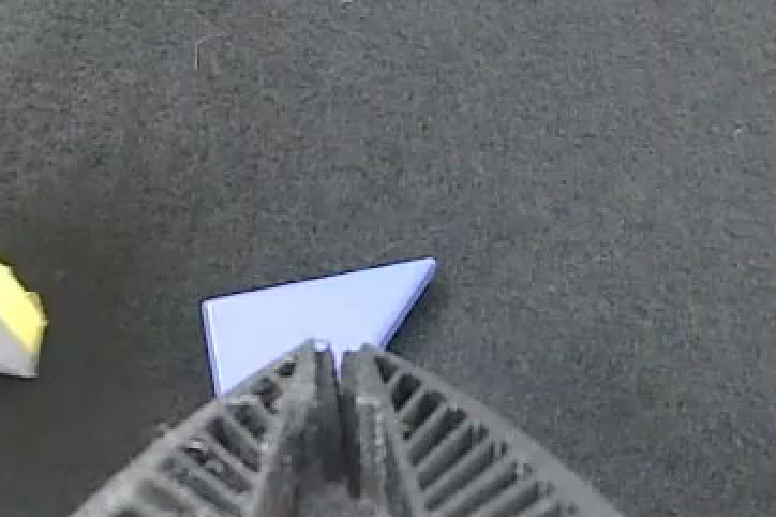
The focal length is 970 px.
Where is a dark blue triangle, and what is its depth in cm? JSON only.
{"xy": [331, 305], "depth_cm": 19.3}
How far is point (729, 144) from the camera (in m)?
0.224
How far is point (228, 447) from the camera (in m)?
0.114
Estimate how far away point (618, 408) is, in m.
0.195
